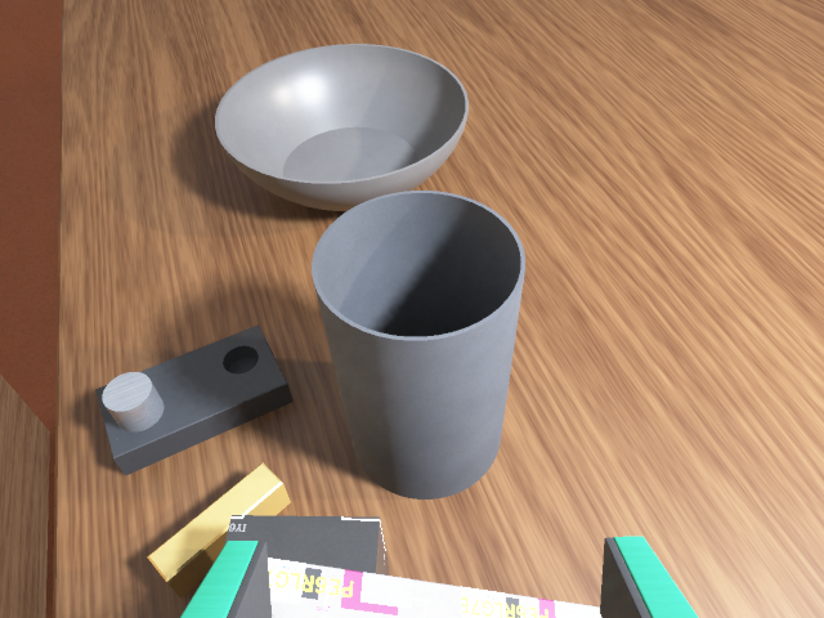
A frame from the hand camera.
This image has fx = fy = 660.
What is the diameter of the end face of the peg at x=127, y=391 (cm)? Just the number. 2
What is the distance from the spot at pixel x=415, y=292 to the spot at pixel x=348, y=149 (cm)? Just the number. 19
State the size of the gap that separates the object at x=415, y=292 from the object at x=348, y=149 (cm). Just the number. 9
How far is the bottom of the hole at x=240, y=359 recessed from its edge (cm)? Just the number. 1
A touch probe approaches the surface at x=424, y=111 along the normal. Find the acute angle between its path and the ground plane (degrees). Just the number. 40
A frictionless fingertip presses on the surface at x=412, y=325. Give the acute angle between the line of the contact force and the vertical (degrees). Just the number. 89
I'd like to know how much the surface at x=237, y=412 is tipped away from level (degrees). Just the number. 89
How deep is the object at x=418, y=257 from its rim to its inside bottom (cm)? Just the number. 10
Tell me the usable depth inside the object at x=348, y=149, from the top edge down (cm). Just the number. 4
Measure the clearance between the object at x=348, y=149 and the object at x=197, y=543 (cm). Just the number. 15
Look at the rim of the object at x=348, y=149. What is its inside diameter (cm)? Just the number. 15
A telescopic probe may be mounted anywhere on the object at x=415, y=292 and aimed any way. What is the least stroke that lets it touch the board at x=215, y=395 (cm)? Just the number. 3
